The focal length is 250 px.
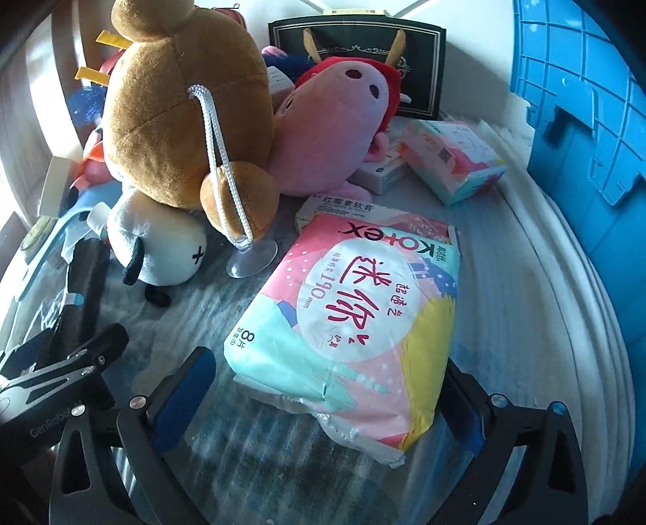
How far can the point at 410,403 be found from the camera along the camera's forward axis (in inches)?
2.44

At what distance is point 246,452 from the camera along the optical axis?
0.09 metres

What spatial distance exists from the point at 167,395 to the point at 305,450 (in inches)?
2.42

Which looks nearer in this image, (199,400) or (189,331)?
(199,400)

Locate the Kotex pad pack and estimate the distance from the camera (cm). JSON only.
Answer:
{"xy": [351, 319], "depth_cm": 7.9}

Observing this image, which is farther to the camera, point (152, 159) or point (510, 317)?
point (510, 317)

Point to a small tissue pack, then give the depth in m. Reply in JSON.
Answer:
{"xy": [452, 162], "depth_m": 0.151}

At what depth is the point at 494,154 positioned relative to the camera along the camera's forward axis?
16.2 centimetres

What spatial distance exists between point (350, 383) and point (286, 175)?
0.11 meters

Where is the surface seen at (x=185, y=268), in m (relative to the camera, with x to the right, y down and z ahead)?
(-0.080, -0.004, 0.134)

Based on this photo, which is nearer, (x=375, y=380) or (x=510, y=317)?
(x=375, y=380)

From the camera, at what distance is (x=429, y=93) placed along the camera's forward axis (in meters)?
0.29

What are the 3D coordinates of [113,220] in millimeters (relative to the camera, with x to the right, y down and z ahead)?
(-119, -32, 106)

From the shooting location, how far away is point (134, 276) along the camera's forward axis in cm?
9.1

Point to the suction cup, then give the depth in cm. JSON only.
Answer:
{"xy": [252, 259], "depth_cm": 15.6}

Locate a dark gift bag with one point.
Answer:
(422, 70)

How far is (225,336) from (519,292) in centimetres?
18.5

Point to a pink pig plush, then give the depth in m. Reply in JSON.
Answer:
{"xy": [335, 133], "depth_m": 0.110}

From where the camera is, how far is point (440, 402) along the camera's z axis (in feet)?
0.28

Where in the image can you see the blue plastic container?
(582, 105)

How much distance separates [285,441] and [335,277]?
0.07m

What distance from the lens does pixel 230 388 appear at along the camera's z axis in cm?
10.7

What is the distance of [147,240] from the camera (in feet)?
0.36
